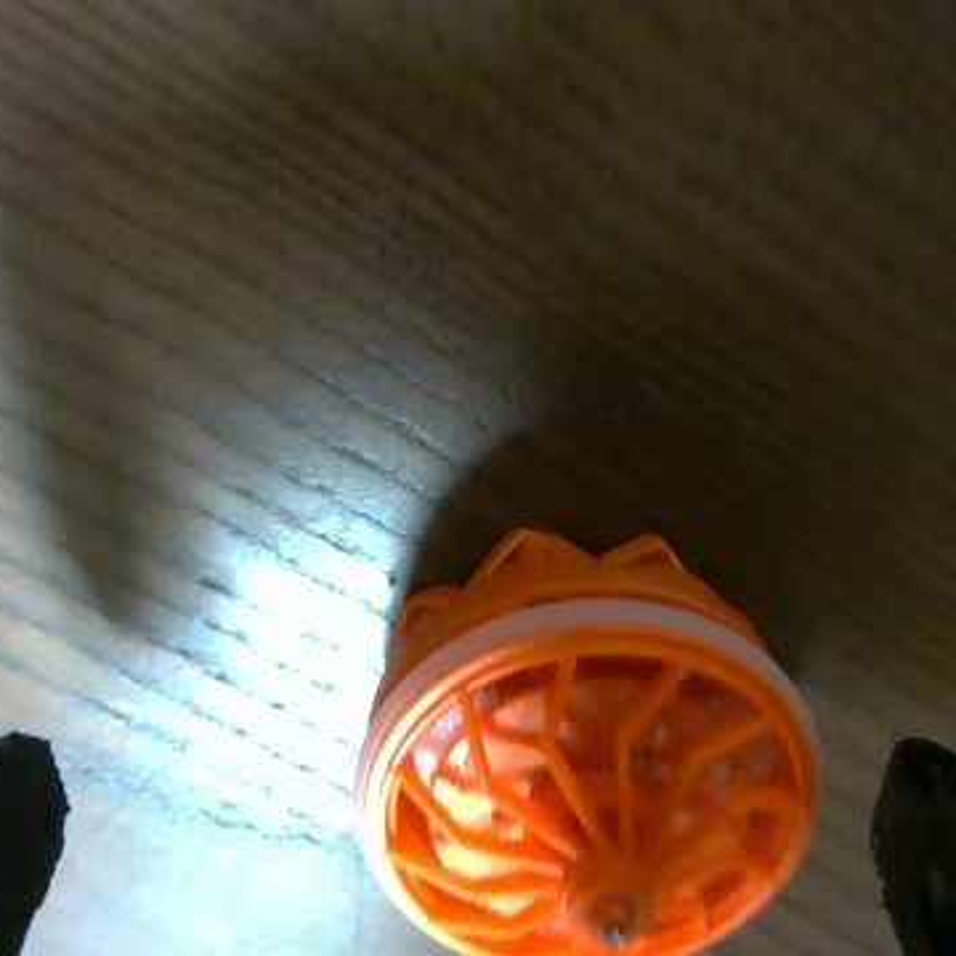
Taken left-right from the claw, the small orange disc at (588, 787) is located 15 millimetres right.
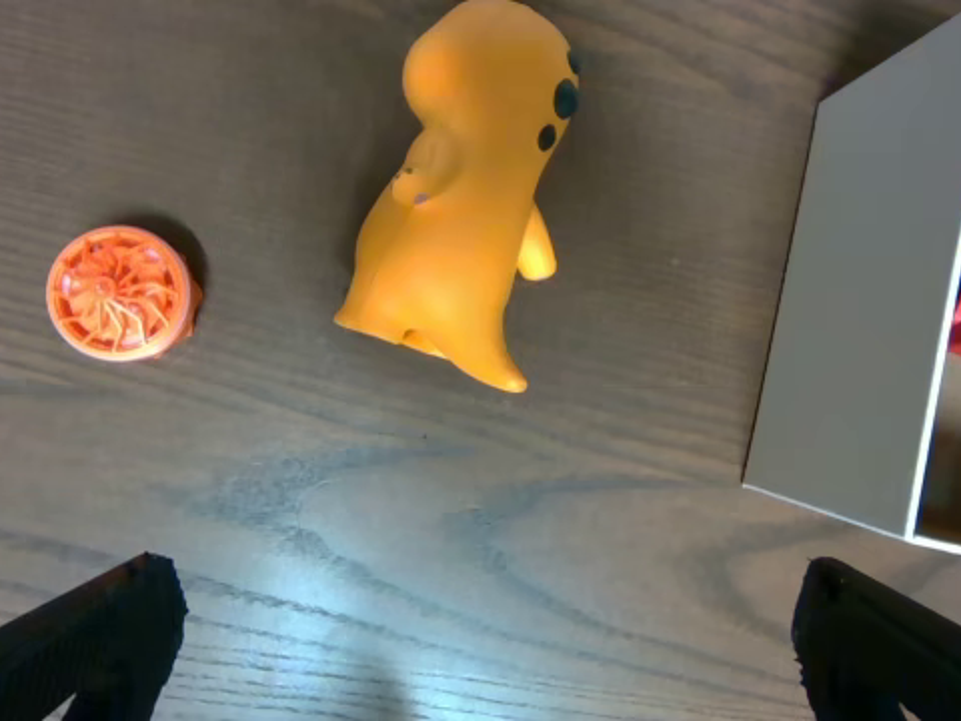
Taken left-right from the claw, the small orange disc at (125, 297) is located 135 millimetres left.
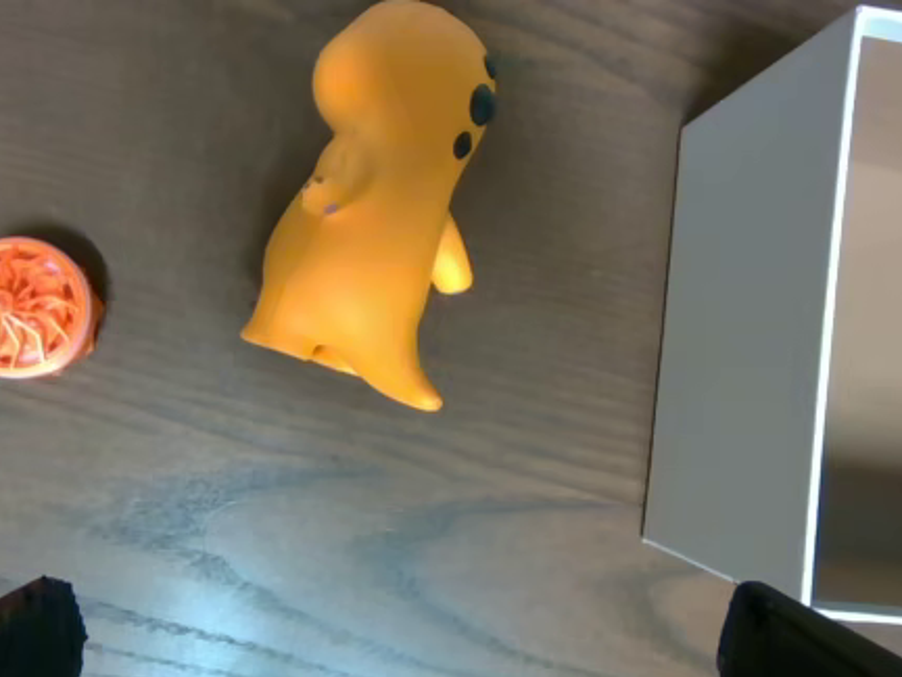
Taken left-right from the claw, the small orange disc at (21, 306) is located 135 millimetres left.
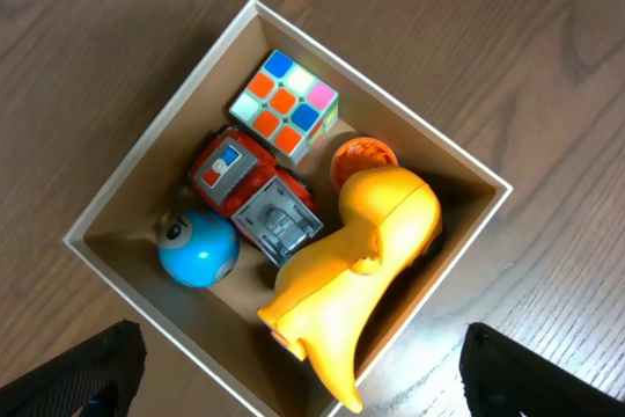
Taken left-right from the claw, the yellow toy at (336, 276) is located 21 millimetres right.
